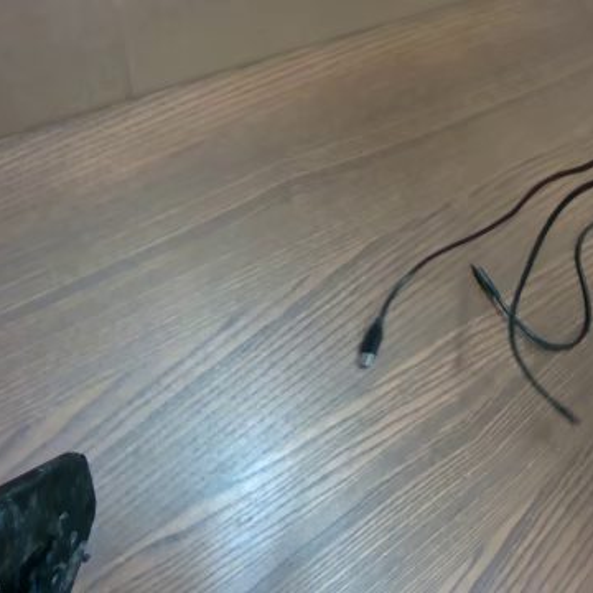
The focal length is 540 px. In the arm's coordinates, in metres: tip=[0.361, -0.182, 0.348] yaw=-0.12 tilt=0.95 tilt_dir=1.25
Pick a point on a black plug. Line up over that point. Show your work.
Black plug: pixel (374, 335)
Going straight down, the gripper lands at: (235, 547)
Error right in the picture ≈ 0.108 m
Error up in the picture ≈ 0.183 m
Picture right, in the arm's axes = (cos(yaw), sin(yaw)) = (cos(-0.12), sin(-0.12)) = (0.993, -0.120)
Picture up, in the arm's axes = (-sin(yaw), cos(yaw)) = (0.120, 0.993)
Move = error right · picture right + error up · picture up = 0.108 · (0.993, -0.120) + 0.183 · (0.120, 0.993) = (0.129, 0.169) m
Goal = tip + move = (0.361, -0.182) + (0.129, 0.169) = (0.490, -0.013) m
Distance to move = √(0.129² + 0.169²) = 0.213 m
Lined up before moving (within 0.02 m)? 0.213 ≥ 0.02, so no
